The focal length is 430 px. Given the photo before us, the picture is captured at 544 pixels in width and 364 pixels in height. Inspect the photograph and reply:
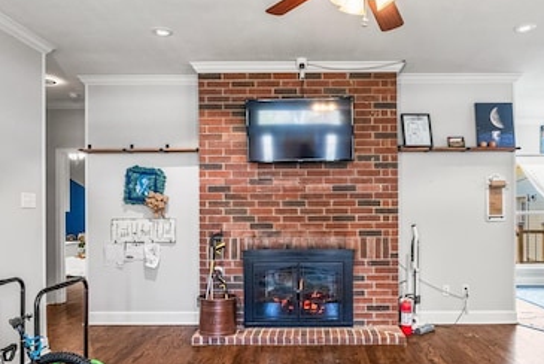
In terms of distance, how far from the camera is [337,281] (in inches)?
155

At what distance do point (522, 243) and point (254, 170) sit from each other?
483 cm

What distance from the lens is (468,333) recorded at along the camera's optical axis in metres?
3.83

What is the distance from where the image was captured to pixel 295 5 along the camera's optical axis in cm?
229

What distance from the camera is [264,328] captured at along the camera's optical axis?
3.83 m

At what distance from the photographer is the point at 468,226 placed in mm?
4242

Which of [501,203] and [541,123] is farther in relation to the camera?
[541,123]

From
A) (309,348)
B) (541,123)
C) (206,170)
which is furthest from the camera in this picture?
(541,123)

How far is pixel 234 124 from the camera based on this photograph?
13.6 ft

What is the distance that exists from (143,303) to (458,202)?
336cm

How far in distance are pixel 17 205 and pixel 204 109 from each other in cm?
175

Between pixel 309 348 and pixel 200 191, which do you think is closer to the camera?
pixel 309 348

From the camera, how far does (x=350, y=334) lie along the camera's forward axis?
3.63m

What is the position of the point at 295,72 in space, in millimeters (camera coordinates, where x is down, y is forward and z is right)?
(-1017, 4115, 237)

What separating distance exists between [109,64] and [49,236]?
8.03ft

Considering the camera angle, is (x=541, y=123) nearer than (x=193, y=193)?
No

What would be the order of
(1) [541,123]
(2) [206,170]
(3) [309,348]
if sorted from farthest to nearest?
(1) [541,123]
(2) [206,170]
(3) [309,348]

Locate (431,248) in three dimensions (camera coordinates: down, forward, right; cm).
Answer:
(68, 425, 164)

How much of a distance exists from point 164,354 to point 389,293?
2076 mm

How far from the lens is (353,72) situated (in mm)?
4092

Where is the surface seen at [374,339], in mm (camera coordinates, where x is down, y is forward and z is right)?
(1368, 3580, 896)

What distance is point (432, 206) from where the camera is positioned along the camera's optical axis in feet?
14.1

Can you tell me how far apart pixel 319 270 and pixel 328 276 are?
103mm
